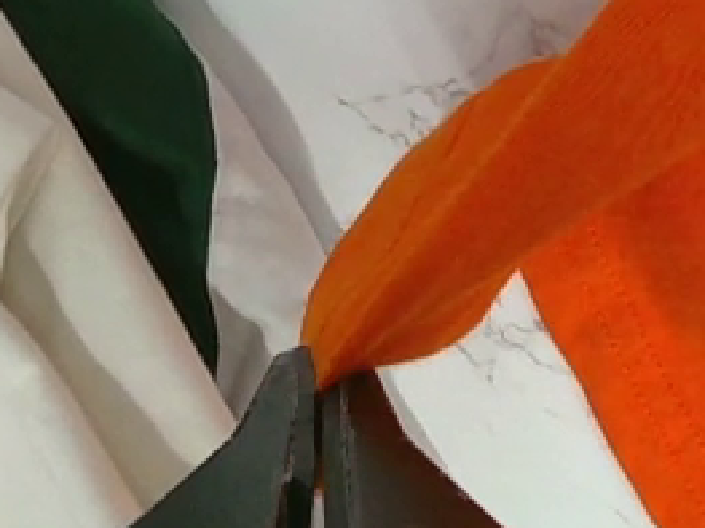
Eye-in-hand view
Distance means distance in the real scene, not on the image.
**The point at (371,403) is how far from the point at (296,17)? A rough figure will do.**
142 millimeters

**At what distance from the camera does the point at (20,513) appear? A rough figure will do.**
236 millimeters

**Distance of the point at (89,400) from the lens? A rough figure will do.**
226 millimeters

**Could you estimate how far the point at (277,521) is from the camera? A rough figure will do.**
86 millimeters

**For this image, determine the depth of the point at (371,403). A rough figure will do.**
120 millimeters

**What's the depth to the point at (296,17)? A rough figure will do.**
242 millimeters

**Estimate the camera's range to the point at (486,344). A rough figure will do.**
246 millimeters

**500 millimeters — is the point at (280,223) closer than that to the camera? (yes/no)**
yes

